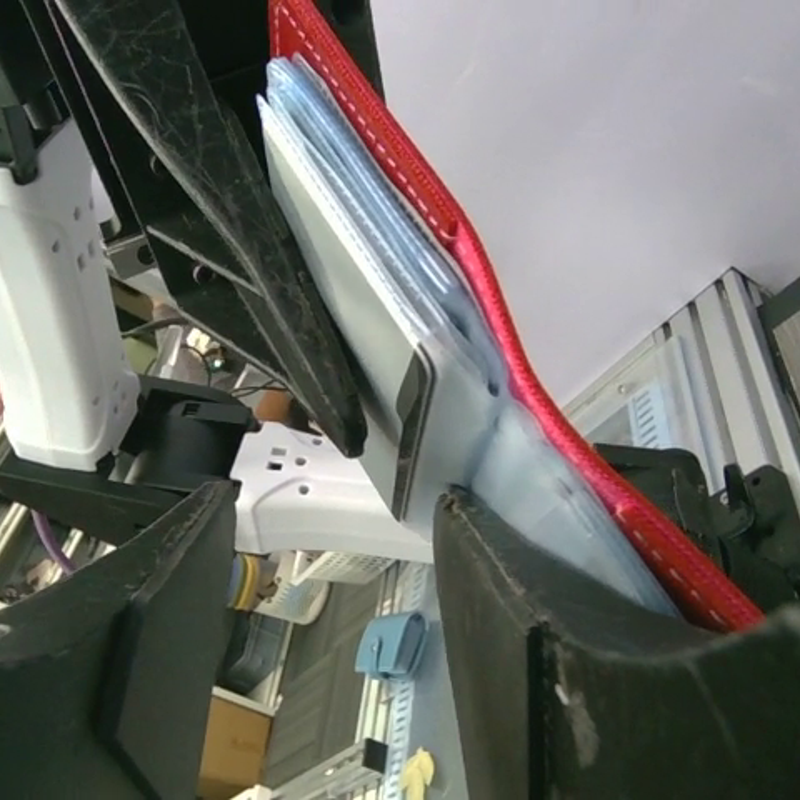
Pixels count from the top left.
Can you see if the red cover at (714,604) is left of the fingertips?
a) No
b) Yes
a
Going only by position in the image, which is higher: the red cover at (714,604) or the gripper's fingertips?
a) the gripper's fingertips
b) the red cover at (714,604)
a
